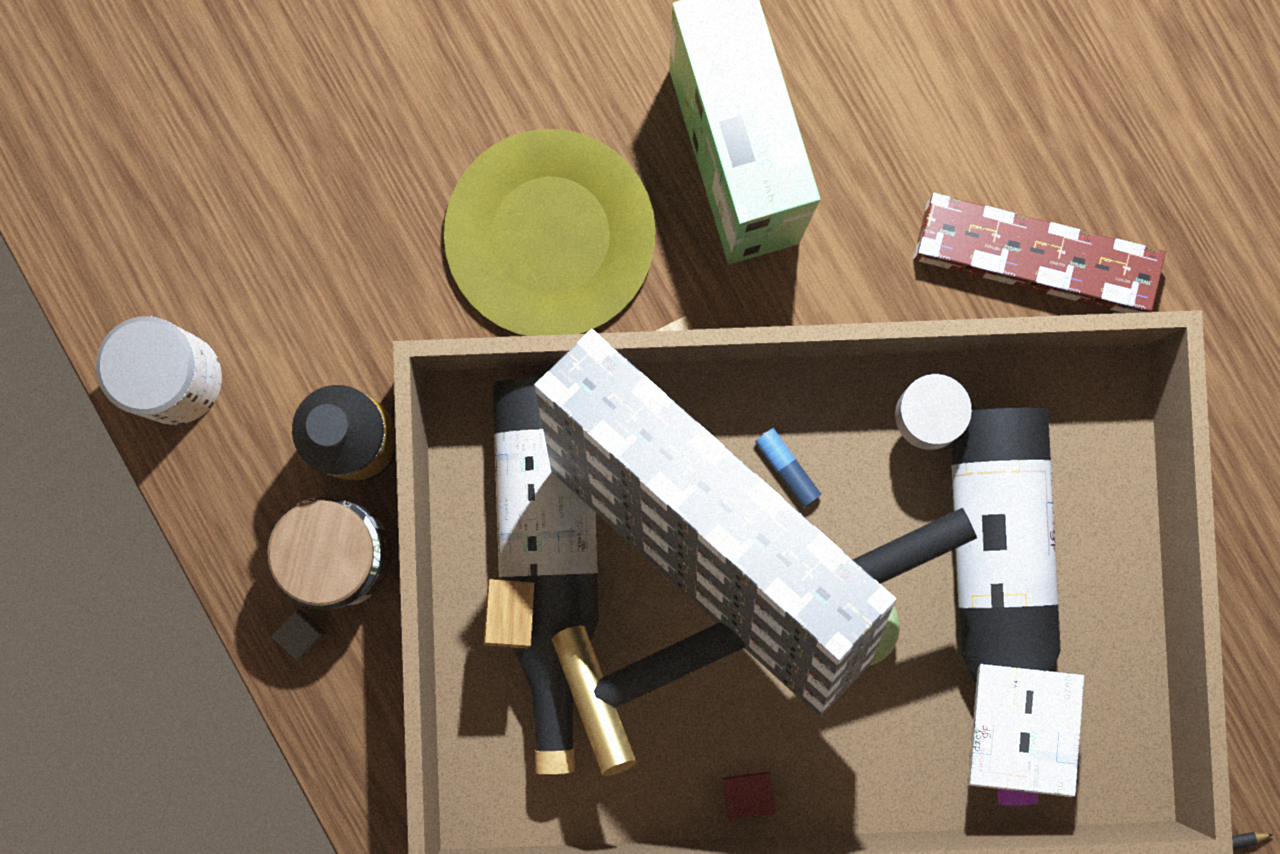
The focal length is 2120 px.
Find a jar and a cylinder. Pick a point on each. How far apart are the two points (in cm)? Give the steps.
Jar: at (328, 553), depth ≈ 157.9 cm
Cylinder: at (933, 412), depth ≈ 158.6 cm
Difference in the image plane ≈ 46.5 cm
Depth difference = 158.6 − 157.9 = 0.7 cm
Straight-line distance = √(difference in the image plane² + depth difference²) = √(46.5² + 0.7²) = 46.5 cm
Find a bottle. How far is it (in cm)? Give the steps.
Pixel: (344, 433)
Opposite edges: (326, 472), (365, 394)
Size in the image = √((365 − 326)² + (472 − 394)²) = 87 px
Actual size ≈ 6.4 cm
Distance from the camera = focal length × actual size ÷ size in the image = 2120 × 6.4 ÷ 87 = 156.0 cm
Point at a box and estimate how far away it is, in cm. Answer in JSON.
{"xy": [710, 523], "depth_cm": 138.5}
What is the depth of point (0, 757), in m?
2.419
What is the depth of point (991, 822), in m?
1.658
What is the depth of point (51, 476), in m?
2.441
